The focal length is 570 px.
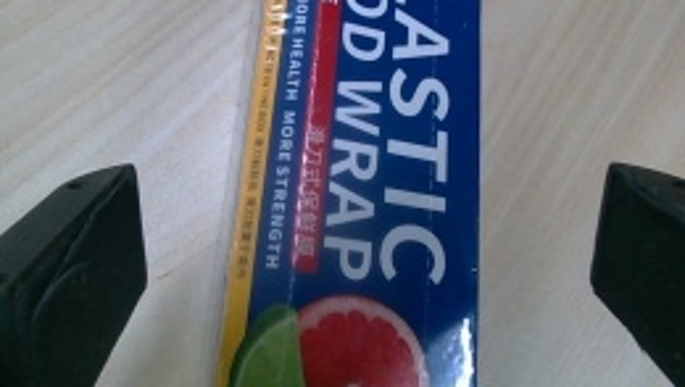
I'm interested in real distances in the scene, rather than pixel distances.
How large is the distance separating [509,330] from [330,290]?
0.086 meters

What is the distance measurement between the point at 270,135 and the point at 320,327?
3.8 centimetres

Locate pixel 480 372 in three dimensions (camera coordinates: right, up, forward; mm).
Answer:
(39, -50, 166)

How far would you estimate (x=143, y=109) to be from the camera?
0.518 feet

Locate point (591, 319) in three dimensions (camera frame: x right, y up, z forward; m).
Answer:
(0.075, -0.038, 0.179)

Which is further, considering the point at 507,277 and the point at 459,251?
the point at 507,277

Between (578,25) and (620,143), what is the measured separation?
0.045 meters

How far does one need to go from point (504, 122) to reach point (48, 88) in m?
0.139

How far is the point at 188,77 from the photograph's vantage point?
16.4 cm

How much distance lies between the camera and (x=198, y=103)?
16.3cm

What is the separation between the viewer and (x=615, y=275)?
0.095 meters

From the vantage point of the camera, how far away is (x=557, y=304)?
0.581ft

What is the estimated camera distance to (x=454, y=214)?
0.384 ft

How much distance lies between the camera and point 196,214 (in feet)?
0.510

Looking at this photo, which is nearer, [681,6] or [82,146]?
[82,146]

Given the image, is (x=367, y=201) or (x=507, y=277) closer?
(x=367, y=201)

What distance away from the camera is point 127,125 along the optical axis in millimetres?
156
